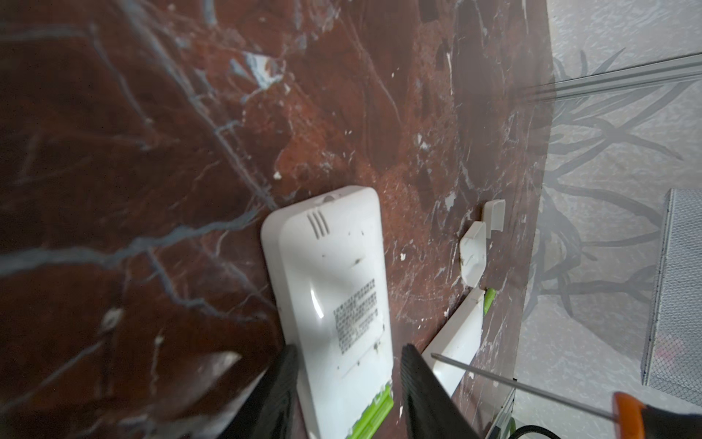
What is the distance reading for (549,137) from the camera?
0.634 m

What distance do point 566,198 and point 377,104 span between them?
73.7cm

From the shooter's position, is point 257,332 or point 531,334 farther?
point 531,334

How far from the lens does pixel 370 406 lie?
12.4cm

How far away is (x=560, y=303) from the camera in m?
0.610

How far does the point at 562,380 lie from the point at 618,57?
705 mm

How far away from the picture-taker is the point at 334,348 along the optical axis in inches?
3.86

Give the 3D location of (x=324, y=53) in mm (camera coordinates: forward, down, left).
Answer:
(100, -63, 10)

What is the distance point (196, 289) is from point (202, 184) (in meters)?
0.030

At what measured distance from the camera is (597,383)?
0.552 m

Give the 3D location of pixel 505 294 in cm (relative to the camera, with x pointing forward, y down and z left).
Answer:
(42.4, 12.2, -26.8)

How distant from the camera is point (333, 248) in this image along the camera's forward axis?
0.300ft

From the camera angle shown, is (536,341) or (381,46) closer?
(381,46)

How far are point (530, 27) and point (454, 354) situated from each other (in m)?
0.419

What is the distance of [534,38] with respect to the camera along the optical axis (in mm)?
377

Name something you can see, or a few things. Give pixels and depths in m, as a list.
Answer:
- orange-handled screwdriver (629,416): 0.091 m
- white rectangular remote control (333,273): 0.093 m

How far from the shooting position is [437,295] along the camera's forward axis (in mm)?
210
